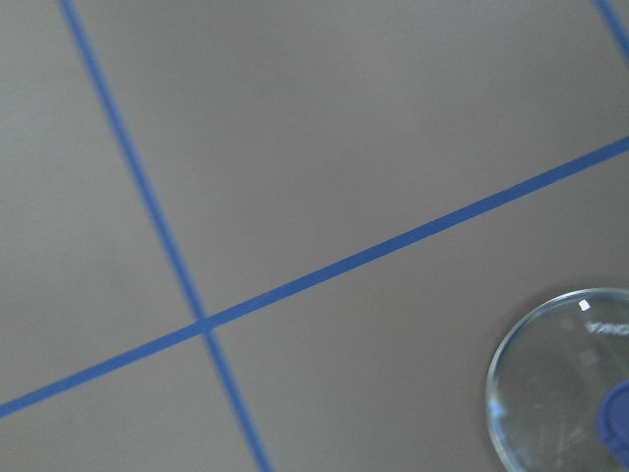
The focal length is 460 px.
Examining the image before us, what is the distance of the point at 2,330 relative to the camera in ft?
1.286

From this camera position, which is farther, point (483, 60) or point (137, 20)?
point (137, 20)

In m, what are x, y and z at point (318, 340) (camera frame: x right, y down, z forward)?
(0.004, 0.083, 0.367)

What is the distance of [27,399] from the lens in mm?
387

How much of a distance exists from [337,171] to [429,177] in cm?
7.4

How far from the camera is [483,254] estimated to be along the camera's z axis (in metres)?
0.358

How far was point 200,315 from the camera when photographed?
377 mm

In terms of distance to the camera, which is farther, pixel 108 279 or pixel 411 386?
pixel 108 279

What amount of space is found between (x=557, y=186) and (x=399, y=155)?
4.90 inches

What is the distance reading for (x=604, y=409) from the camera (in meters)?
0.317

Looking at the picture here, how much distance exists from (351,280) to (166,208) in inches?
6.53

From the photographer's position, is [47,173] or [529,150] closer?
[529,150]

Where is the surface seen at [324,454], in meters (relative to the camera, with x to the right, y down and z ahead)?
(0.008, 0.172, 0.362)

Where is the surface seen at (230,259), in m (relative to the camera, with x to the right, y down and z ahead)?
(-0.069, 0.017, 0.377)

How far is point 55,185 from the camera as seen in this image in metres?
0.394

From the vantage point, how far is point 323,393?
364 mm

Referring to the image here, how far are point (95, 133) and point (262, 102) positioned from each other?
14.8cm

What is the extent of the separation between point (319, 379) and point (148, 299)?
156 mm

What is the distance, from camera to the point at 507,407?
35.0cm

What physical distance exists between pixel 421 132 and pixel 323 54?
4.07 inches

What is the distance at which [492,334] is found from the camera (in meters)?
0.354
